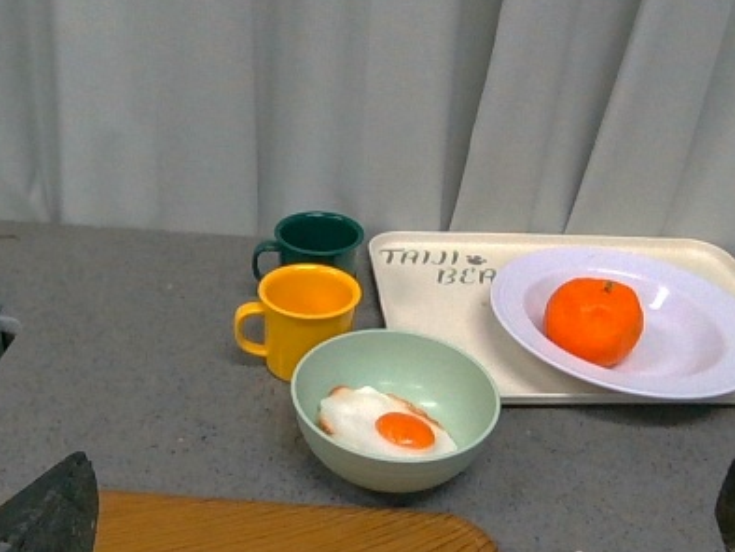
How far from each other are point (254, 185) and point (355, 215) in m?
0.107

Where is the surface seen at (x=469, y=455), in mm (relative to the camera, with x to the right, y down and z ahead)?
(61, 109, 444)

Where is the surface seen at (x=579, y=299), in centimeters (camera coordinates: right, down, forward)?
(17.0, 1.9, 60.7)

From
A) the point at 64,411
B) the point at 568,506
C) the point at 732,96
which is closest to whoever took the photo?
the point at 568,506

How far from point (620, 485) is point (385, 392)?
17.2 cm

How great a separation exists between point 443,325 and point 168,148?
325 millimetres

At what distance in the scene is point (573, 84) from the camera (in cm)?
72.5

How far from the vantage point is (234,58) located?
69.9 cm

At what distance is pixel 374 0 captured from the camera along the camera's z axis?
2.216 feet

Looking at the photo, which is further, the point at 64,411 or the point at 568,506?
the point at 64,411

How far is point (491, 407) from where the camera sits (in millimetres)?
478

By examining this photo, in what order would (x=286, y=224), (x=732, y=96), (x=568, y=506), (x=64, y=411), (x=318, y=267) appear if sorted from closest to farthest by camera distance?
(x=568, y=506) < (x=64, y=411) < (x=318, y=267) < (x=286, y=224) < (x=732, y=96)

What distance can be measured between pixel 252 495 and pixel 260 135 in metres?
0.398

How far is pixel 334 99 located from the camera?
72.3cm

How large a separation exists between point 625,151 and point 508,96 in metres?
0.133

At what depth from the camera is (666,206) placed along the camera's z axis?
0.785 m

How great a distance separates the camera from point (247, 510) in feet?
1.432

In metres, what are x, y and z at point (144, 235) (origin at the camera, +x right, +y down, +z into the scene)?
(-0.233, -0.041, 0.773)

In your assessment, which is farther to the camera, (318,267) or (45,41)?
(45,41)

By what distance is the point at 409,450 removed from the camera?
472mm

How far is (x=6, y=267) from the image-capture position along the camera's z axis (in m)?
0.702

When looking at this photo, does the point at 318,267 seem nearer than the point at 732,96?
Yes

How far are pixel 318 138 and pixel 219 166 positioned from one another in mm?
103
